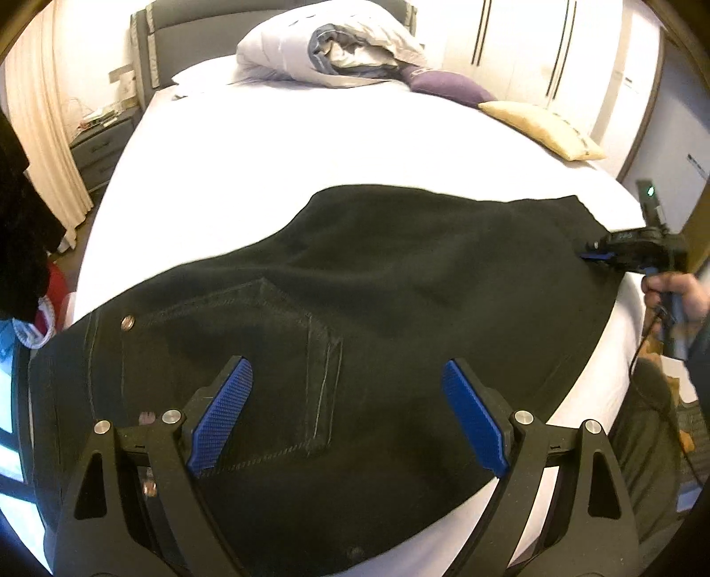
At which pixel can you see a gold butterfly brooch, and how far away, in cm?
Not found
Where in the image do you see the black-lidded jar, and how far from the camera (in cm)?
Not in the image
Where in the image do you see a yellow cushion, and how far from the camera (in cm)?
x=541, y=128, 64.0 cm
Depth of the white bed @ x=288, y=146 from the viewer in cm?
41.4
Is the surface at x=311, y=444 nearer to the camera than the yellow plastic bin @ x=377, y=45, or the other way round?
Not visible
